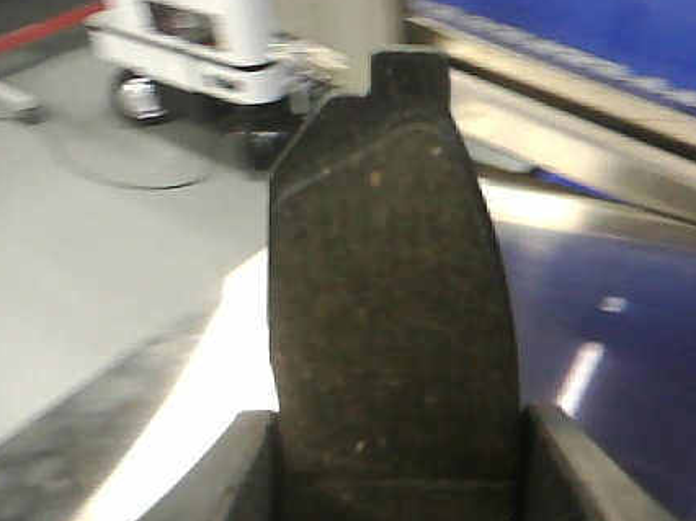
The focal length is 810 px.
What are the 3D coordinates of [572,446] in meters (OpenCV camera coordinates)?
(0.028, 0.024, 0.101)

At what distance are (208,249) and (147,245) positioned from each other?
6.53 inches

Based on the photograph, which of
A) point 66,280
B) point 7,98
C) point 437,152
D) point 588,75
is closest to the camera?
point 437,152

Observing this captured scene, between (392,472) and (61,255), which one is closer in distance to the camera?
(392,472)

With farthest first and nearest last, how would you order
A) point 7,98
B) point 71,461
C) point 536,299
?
point 7,98
point 536,299
point 71,461

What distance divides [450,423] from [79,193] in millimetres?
2395

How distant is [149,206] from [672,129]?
5.982ft

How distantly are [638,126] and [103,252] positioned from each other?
1699 mm

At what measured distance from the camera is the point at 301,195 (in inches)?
4.53

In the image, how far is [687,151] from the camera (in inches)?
25.37

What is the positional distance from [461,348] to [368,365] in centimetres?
1.3

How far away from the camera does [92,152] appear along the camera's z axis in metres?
2.556

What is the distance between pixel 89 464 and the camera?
0.468 metres

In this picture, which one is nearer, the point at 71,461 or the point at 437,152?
the point at 437,152

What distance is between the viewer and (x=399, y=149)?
0.111 m

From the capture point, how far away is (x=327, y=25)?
0.748 meters

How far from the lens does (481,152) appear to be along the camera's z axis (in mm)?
715

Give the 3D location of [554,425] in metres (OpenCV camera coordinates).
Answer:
(0.028, 0.022, 0.108)

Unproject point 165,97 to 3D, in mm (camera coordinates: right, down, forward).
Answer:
(-578, -522, 2627)

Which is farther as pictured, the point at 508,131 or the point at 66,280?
the point at 66,280

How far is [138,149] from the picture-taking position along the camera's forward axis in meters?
2.544

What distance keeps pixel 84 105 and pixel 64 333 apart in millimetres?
1203

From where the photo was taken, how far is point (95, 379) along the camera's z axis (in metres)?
0.513
